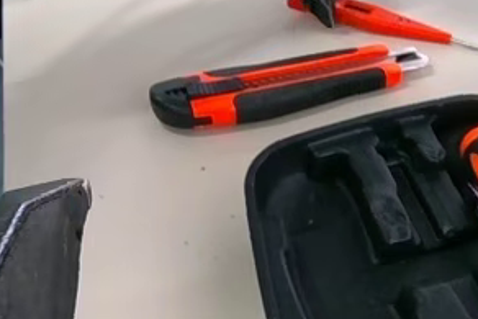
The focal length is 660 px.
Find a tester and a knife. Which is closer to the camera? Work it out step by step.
Tester: pixel (377, 17), depth ≈ 39.5 cm
Knife: pixel (287, 87), depth ≈ 35.0 cm
Comparison: 35.0 < 39.5
Closer to the camera: knife
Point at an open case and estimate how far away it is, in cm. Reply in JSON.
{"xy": [418, 269], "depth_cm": 27.0}
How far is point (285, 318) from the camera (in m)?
0.240
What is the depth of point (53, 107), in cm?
37.9
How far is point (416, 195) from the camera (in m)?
0.290
